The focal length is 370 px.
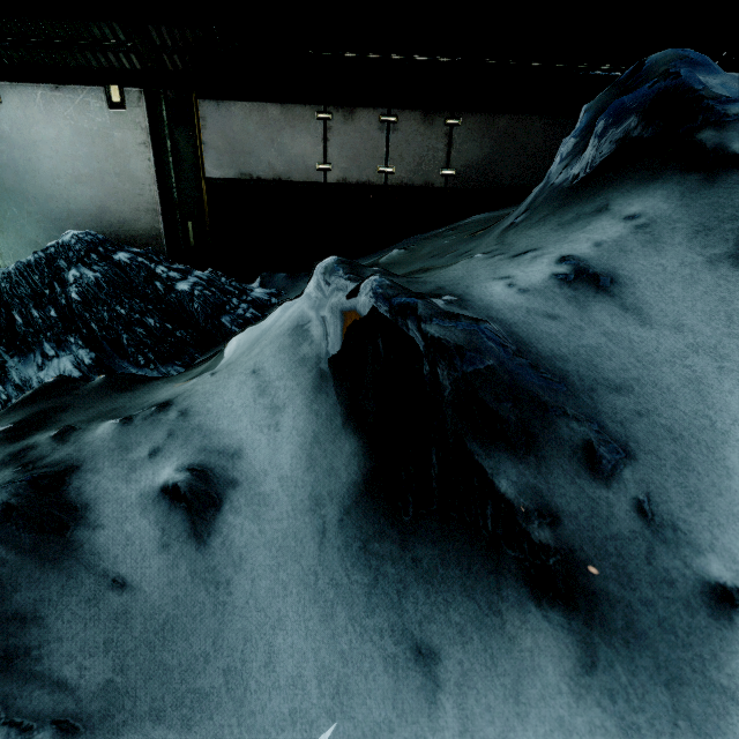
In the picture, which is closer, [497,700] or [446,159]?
[497,700]

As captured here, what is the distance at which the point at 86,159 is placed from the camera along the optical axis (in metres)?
3.15

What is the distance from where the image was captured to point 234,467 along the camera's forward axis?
4.00 feet

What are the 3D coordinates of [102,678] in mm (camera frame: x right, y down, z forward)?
(-657, 760, 909)

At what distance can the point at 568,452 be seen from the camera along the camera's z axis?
0.85m

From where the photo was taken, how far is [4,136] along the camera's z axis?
3.09 m

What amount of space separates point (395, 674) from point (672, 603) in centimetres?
60

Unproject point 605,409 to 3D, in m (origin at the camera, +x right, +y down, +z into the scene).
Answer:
(0.58, 0.10, 0.91)

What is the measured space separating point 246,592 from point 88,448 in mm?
781

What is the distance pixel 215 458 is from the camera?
1238 millimetres

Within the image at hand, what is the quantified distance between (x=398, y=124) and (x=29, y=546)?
3.46 metres

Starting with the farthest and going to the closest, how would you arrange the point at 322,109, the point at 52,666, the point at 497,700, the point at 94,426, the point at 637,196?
the point at 322,109, the point at 94,426, the point at 637,196, the point at 52,666, the point at 497,700

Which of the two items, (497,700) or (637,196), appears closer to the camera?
(497,700)

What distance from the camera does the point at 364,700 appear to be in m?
0.84

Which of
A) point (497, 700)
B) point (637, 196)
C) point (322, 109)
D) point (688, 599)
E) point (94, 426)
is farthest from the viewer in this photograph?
point (322, 109)

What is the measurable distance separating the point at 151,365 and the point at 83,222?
2055 mm

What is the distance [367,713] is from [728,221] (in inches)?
63.1

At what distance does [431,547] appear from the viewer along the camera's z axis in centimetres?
91

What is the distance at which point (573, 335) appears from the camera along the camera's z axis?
1.04m

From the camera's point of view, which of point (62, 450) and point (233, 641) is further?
point (62, 450)

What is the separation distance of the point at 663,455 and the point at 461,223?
276 cm

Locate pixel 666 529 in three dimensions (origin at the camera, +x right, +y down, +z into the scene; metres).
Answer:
(0.62, 0.33, 0.77)

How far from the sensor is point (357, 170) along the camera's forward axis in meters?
3.19
